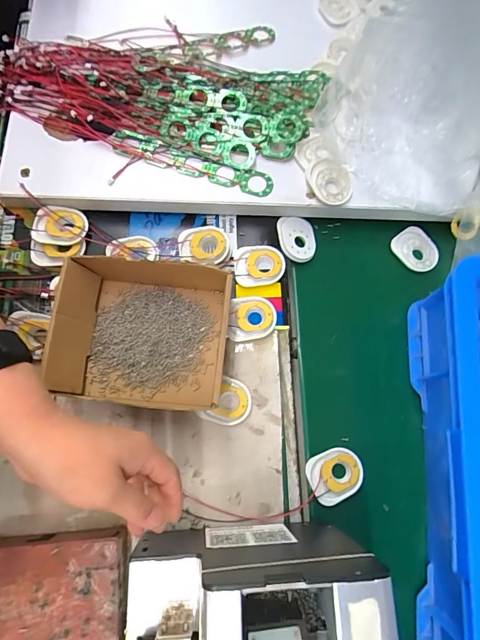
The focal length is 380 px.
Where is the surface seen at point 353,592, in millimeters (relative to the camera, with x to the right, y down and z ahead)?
(72, 174, 241)

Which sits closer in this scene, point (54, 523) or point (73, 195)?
point (54, 523)

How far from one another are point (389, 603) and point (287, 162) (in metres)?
0.423

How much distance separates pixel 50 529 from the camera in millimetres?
365

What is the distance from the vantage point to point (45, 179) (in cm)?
42.9

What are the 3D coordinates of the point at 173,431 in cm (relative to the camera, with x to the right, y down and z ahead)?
(-7.0, 11.7, 39.7)

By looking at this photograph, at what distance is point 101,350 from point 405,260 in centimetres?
37.2

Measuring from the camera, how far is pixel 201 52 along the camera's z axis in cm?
47.7

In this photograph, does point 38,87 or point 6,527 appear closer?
point 6,527

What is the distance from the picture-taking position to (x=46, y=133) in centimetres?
45.3

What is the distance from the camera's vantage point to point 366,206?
44.0cm

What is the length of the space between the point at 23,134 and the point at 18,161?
0.039 meters

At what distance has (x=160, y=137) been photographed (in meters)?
0.444

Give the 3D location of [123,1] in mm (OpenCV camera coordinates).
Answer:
(-235, -646, 769)

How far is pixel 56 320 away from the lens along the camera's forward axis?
0.356 m

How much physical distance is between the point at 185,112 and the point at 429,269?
0.347 meters

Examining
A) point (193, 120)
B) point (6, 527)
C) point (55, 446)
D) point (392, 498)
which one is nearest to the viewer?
point (55, 446)

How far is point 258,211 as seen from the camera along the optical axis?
1.470ft

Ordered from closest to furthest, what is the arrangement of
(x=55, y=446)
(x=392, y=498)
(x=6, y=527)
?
(x=55, y=446) < (x=6, y=527) < (x=392, y=498)

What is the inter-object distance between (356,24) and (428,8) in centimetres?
17.0

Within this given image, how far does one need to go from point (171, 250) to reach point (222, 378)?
160mm

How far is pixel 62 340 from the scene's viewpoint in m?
0.361
